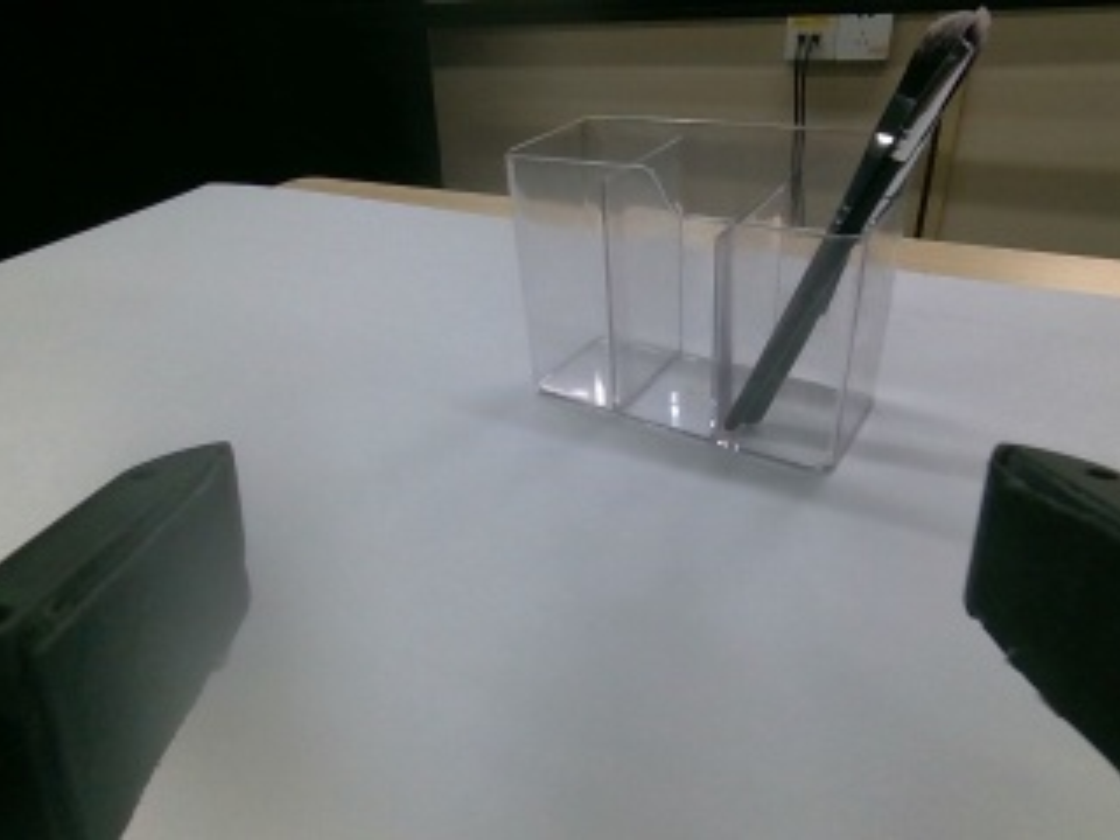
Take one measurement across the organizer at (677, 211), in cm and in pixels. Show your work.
Physical size ≈ 12.8 cm
Edge pixels: (524, 277), (887, 303)
Size in the image = √((887 - 524)² + (303 - 277)²) = 364 px
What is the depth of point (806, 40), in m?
1.301
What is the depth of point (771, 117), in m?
1.405
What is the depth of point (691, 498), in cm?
25.5
